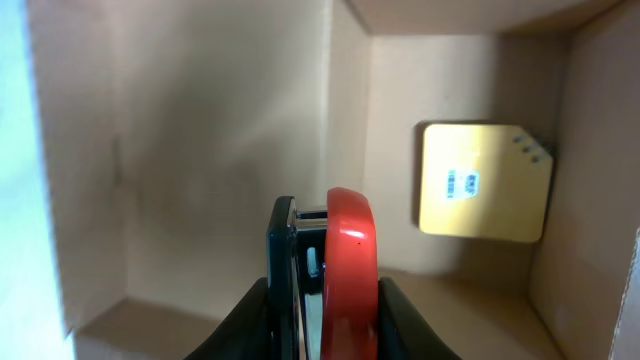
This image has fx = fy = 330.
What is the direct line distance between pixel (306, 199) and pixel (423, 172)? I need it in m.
0.106
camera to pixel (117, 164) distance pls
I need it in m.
0.201
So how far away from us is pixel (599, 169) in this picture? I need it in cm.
16.4
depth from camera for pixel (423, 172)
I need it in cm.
23.6
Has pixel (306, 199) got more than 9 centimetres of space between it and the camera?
Yes.
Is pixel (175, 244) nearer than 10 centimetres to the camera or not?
No.
